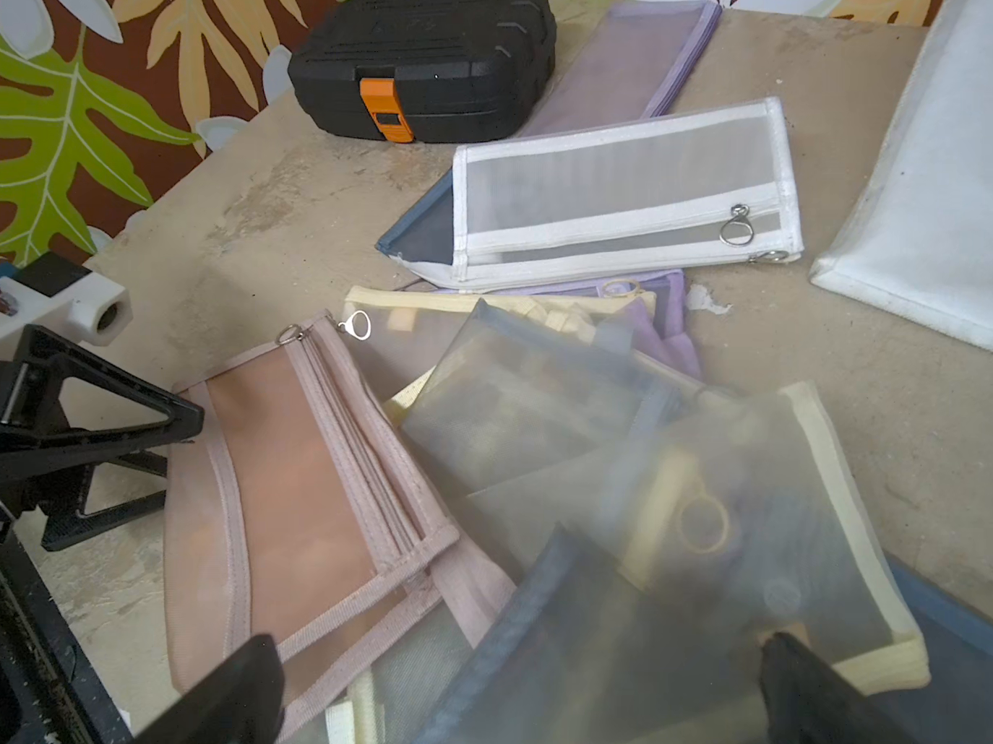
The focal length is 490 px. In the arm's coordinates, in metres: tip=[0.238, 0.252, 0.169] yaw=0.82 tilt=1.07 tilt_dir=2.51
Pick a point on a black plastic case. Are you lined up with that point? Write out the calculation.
Black plastic case: at (465, 45)
Going straight down, the gripper lands at: (586, 702)
Offset right in the picture ~ -0.065 m
Offset up in the picture ~ 0.436 m
Picture right, in the arm's axes = (cos(yaw), sin(yaw)) = (cos(0.82), sin(0.82)) = (0.682, 0.731)
Picture up, in the arm's axes = (-sin(yaw), cos(yaw)) = (-0.731, 0.682)
Move = offset right * picture right + offset up * picture up = -0.065 * (0.682, 0.731) + 0.436 * (-0.731, 0.682) = (-0.363, 0.250) m
Target = tip + move = (0.238, 0.252) + (-0.363, 0.250) = (-0.125, 0.502) m
Length of the move = sqrt((-0.363)**2 + 0.250**2) = 0.441 m
Lined up (within 0.02 m)? 0.441 >= 0.02, so no
